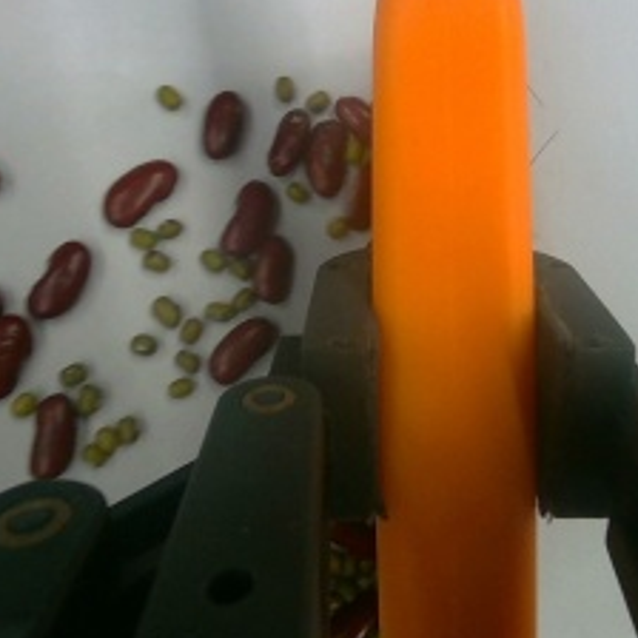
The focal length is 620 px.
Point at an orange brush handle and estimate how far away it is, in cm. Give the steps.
Location: (451, 146)
Edges: (377, 311), (531, 309)
Span in pixels = sqrt((531 - 377)**2 + (311 - 309)**2) = 154 px
True span ~ 1.8 cm
Depth = focal length * true span / span in pixels = 620 * 1.8 / 154 = 7.2 cm
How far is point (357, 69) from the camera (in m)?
0.147
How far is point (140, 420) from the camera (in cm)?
12.5
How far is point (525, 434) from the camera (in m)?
0.074
